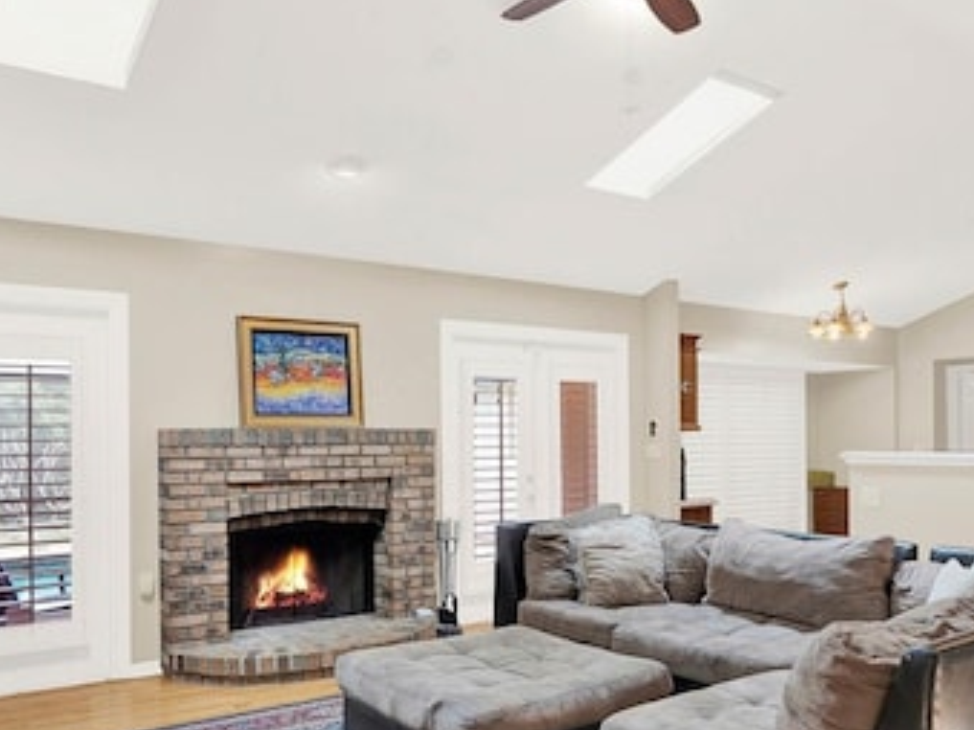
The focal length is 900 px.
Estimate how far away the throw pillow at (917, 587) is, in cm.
390.2
